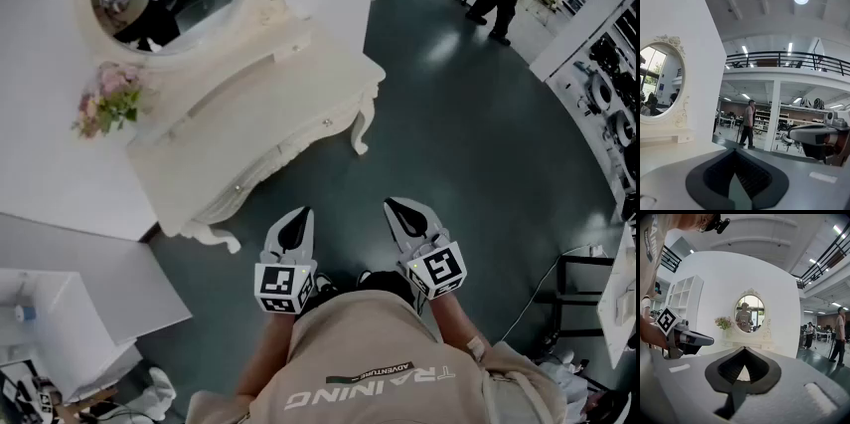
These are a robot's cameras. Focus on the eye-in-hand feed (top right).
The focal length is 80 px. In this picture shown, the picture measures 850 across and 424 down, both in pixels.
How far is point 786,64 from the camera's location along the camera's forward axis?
3034 mm

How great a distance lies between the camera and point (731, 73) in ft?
11.168

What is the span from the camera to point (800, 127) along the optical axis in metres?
0.183

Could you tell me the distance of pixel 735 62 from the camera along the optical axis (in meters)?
3.572

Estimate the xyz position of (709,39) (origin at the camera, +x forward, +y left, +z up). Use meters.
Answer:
(0.854, 0.417, 0.828)

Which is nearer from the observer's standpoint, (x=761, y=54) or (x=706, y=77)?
(x=706, y=77)

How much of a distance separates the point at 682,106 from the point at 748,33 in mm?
4620

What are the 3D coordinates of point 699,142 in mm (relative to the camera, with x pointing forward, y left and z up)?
(659, 405, -348)

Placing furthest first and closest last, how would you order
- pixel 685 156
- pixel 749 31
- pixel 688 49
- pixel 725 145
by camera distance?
pixel 749 31 → pixel 725 145 → pixel 688 49 → pixel 685 156

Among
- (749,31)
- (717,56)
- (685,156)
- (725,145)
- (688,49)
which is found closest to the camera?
(685,156)

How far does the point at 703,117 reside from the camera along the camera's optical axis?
971mm

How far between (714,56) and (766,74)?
231.3 centimetres

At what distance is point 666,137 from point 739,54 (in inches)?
160.54

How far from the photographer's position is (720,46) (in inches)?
44.82

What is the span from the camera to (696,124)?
856 millimetres

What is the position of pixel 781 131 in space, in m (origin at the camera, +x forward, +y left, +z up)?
(2.705, -1.228, -0.879)

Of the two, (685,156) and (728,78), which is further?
(728,78)

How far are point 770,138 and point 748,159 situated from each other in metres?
2.918

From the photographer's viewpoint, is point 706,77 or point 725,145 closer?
point 706,77

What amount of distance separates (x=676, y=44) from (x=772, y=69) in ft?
9.650

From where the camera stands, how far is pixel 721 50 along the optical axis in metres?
1.186

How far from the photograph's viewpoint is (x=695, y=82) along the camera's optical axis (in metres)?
0.769

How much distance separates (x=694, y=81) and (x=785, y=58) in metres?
3.608
